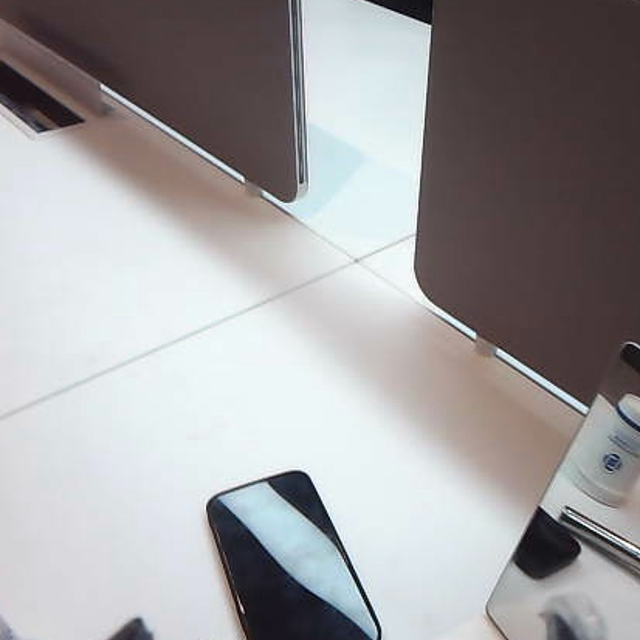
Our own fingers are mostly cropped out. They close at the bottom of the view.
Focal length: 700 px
Query: Checking alignment with the black phone near (310, 625): does the arm go left or right?
Result: left
